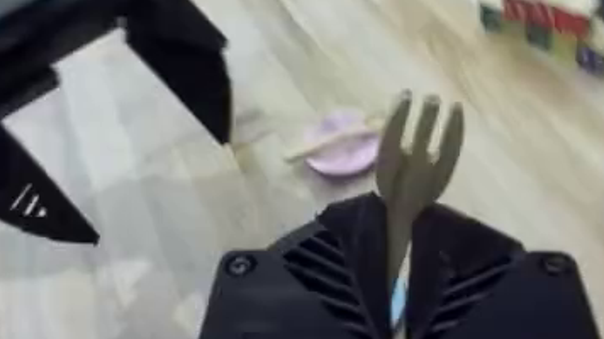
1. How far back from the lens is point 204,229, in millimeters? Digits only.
578
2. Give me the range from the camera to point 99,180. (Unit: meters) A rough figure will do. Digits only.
0.65
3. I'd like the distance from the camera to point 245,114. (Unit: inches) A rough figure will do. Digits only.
26
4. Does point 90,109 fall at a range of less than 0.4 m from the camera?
No.
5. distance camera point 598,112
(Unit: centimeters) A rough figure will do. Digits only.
55
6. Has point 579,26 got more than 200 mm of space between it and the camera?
Yes.
